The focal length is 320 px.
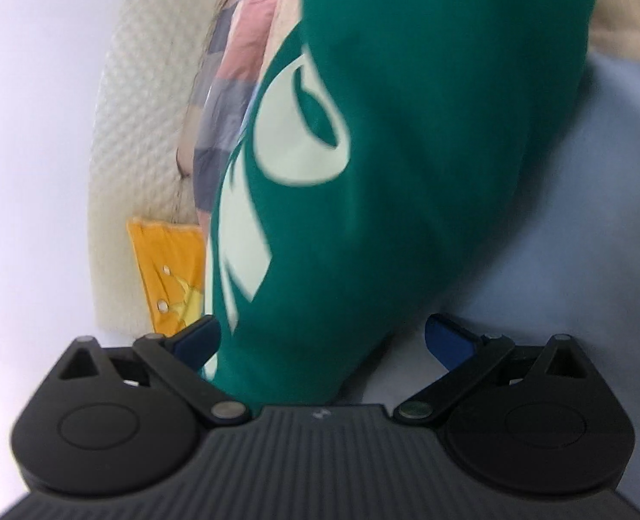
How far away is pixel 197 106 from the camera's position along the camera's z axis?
822 millimetres

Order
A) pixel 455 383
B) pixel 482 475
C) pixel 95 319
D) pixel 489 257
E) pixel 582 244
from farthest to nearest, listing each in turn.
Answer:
1. pixel 95 319
2. pixel 489 257
3. pixel 582 244
4. pixel 455 383
5. pixel 482 475

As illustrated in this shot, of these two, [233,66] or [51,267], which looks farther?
[51,267]

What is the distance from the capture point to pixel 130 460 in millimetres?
39

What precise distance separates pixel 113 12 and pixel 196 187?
2.589ft

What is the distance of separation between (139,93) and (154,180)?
12.42 inches

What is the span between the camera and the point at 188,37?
780 mm

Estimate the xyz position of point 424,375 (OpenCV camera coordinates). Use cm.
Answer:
(5.6, 6.3, 15.8)

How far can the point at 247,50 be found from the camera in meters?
0.574

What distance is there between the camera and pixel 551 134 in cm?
9.5

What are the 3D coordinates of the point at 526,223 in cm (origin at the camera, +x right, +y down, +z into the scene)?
(8.6, -1.4, 11.3)

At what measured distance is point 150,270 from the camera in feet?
3.394

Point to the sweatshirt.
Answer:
(426, 169)

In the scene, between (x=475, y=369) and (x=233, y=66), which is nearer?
(x=475, y=369)

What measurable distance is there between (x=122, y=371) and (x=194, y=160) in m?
0.766

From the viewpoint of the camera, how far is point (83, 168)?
36.61 inches

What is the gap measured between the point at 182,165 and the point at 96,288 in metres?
0.698

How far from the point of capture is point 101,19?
2.204 ft
